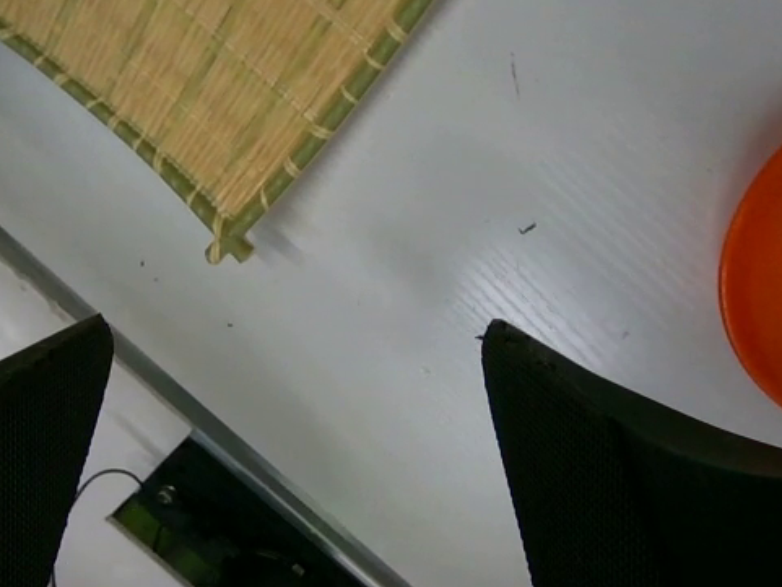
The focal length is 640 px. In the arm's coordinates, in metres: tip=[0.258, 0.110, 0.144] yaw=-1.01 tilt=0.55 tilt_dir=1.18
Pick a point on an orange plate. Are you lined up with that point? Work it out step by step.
Orange plate: at (773, 260)
Where the gripper would land: (419, 167)
Offset right in the image ≈ 0.132 m
Offset up in the image ≈ -0.020 m
Image right, in the arm's axes = (cos(yaw), sin(yaw)) = (cos(-1.01), sin(-1.01)) = (0.532, -0.847)
Image up, in the arm's axes = (-sin(yaw), cos(yaw)) = (0.847, 0.532)
Move = offset right × image right + offset up × image up = 0.132 × (0.532, -0.847) + (-0.020) × (0.847, 0.532) = (0.053, -0.122) m
Target = tip + move = (0.258, 0.110) + (0.053, -0.122) = (0.311, -0.012) m
Distance to move = √(0.053² + (-0.122)²) = 0.133 m
Lined up (within 0.02 m)? 0.133 ≥ 0.02, so no
